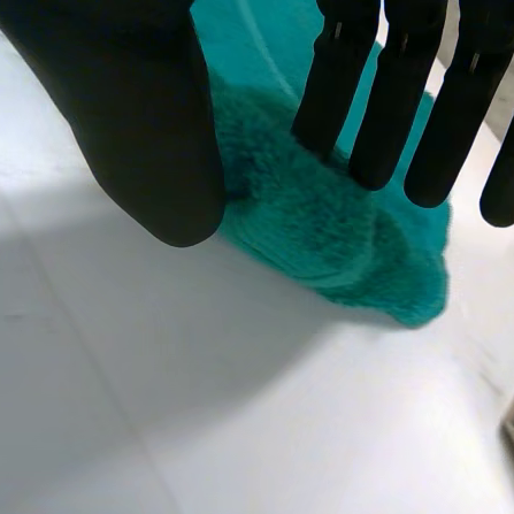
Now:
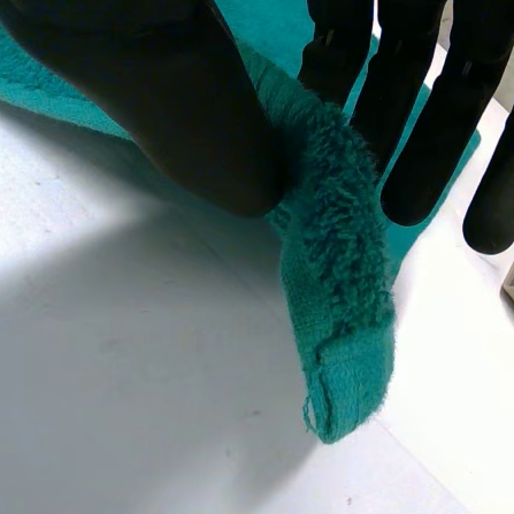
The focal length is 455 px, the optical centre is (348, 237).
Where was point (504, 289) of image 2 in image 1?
[504, 427]
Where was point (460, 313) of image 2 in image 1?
[441, 460]
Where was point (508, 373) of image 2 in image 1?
out of view
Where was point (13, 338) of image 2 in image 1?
out of view
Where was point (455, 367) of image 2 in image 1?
out of view
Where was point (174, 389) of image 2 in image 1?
out of view
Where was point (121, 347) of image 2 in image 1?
out of view
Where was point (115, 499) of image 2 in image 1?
out of view
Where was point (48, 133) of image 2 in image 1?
out of view
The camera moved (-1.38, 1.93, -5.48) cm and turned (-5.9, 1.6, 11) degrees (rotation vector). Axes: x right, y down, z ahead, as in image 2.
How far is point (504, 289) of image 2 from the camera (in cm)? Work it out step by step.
Same point in image 1: (504, 427)
Lens distortion: small
Without the rotation = (504, 427) rotated by (5.9, -1.6, -11) degrees = (513, 343)
Parallax in y = 343 - 289 = 54 px
Pixels from centre = 343 - 237 = 106 px
Depth = (focal length * move down - pixels from centre * move ahead) / parallax = (455 * 1.93 - 106 * (-5.48)) / 54 = (878.15 - (-580.88)) / 54 = 1459.03 / 54 = 27.0 cm
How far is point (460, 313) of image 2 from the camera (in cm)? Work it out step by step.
Same point in image 1: (441, 460)
Lens distortion: small
Without the rotation = (441, 460) rotated by (5.9, -1.6, -11) degrees = (459, 384)
Parallax in y = 384 - 313 = 71 px
Pixels from centre = 384 - 237 = 147 px
Depth = (focal length * move down - pixels from centre * move ahead) / parallax = (455 * 1.93 - 147 * (-5.48)) / 71 = (878.15 - (-805.56)) / 71 = 1683.71 / 71 = 23.7 cm
